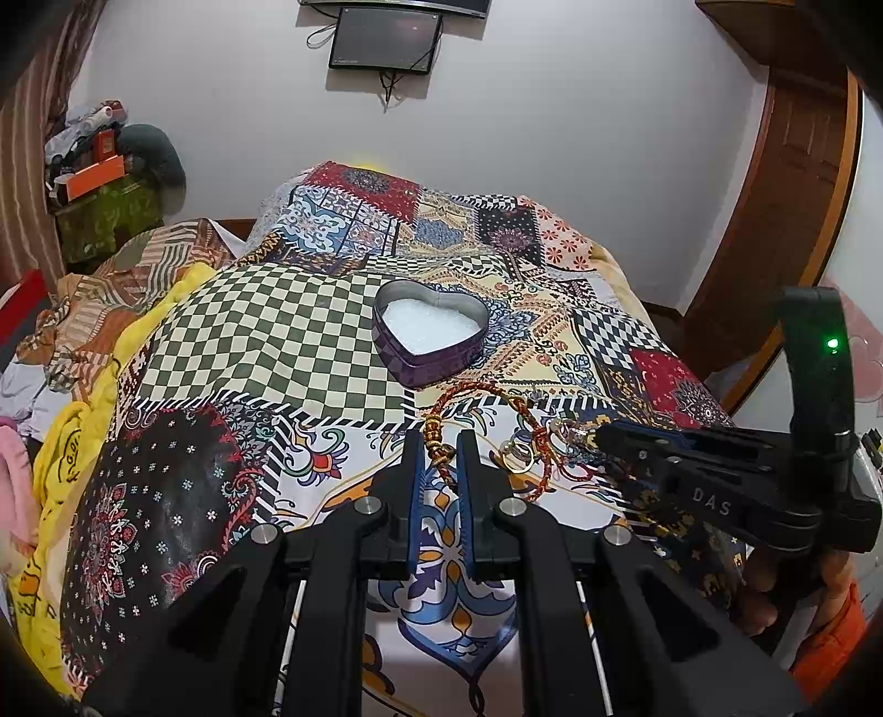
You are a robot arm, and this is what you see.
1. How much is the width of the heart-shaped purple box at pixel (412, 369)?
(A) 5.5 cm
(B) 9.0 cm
B
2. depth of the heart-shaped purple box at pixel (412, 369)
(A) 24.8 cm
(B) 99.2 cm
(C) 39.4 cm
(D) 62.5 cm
A
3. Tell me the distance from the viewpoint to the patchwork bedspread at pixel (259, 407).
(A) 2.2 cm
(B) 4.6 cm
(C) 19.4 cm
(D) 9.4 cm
C
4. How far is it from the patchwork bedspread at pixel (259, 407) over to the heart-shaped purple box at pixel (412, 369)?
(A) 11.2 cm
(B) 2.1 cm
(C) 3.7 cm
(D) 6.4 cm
A
